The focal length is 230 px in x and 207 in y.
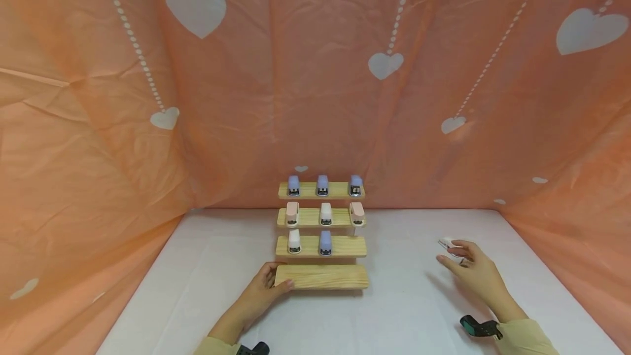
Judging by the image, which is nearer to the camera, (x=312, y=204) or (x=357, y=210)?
(x=357, y=210)

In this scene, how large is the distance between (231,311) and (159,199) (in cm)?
30.5

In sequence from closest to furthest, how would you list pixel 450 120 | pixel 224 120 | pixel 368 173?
1. pixel 224 120
2. pixel 450 120
3. pixel 368 173

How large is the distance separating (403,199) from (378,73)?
0.44 meters

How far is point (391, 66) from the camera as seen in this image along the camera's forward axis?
38.1 centimetres

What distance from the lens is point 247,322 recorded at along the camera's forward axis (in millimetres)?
436

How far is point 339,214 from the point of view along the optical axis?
54.5 centimetres

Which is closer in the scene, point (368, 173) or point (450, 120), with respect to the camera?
point (450, 120)

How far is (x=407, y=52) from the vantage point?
0.38m

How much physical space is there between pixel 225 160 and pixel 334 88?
29.8cm

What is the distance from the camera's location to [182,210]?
649mm

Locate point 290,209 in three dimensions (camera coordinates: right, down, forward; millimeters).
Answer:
(-61, 78, 507)

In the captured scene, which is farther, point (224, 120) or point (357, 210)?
point (357, 210)

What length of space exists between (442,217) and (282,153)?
55.1 cm

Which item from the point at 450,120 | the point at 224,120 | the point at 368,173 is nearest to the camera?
the point at 224,120

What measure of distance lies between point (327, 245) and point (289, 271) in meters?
0.11

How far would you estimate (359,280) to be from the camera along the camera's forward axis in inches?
19.93

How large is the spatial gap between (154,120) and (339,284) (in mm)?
513

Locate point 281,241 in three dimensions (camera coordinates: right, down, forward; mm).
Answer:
(-86, 165, 531)

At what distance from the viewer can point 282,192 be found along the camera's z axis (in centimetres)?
53.9

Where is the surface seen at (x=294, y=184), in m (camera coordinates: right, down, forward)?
(-0.056, 0.021, 0.527)

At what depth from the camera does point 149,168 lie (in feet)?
1.51

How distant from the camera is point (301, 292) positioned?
51.2cm
